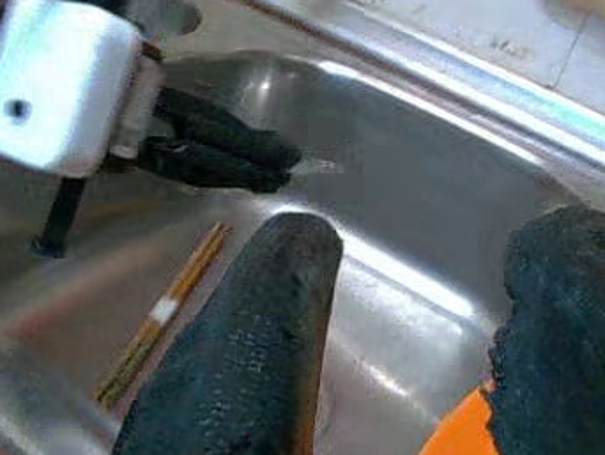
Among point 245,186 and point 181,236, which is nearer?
point 245,186

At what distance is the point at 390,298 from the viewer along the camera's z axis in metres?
0.585

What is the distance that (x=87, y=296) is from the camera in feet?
1.695

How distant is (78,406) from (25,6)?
13.9 centimetres

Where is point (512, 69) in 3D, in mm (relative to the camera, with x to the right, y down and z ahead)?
(178, -134, 586)

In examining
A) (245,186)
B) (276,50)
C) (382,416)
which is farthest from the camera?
(276,50)

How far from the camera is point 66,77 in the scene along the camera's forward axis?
7.69 inches

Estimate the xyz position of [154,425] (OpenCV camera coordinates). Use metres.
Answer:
(-0.013, 0.017, 0.065)

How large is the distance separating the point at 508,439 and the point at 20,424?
21.0 centimetres

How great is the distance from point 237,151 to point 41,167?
9.6 cm

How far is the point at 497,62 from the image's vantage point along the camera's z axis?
1.939ft

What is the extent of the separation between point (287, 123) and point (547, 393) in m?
0.532

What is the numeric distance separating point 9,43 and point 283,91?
395 mm

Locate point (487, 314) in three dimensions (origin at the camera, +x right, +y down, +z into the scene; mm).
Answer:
(146, 68, 560)

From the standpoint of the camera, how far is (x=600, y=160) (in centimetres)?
52.6

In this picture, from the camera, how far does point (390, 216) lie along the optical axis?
592mm

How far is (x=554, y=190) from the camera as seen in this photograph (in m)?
0.499

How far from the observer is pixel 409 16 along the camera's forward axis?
2.039 ft

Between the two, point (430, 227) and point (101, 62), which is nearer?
point (101, 62)

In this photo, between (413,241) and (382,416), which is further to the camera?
(413,241)

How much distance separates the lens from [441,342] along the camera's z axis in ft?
1.827

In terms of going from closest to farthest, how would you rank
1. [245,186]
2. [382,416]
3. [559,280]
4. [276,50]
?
1. [559,280]
2. [245,186]
3. [382,416]
4. [276,50]

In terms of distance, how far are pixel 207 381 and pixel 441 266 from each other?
0.529 metres
